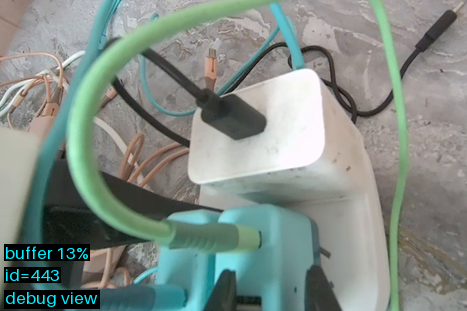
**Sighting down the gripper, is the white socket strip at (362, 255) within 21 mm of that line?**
No

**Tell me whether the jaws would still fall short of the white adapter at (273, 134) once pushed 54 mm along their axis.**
No

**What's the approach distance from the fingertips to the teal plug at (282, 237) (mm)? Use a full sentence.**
In the gripper's forward direction, the gap from the tips to the teal plug at (282, 237) measures 8 mm.

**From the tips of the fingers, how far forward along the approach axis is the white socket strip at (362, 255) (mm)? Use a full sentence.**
The fingertips would draw level with the white socket strip at (362, 255) after a forward move of 18 mm.

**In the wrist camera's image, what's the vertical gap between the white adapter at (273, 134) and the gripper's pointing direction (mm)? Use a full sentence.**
Relative to where the jaws point in the wrist view, the white adapter at (273, 134) is 38 mm up.

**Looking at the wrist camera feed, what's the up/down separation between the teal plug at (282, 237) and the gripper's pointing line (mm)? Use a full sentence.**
In the gripper frame, the vertical correction needed to align with the teal plug at (282, 237) is 10 mm up.

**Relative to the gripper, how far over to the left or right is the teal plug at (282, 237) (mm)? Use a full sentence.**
To be in line with the teal plug at (282, 237), the fingertips should slide 7 mm to the right.

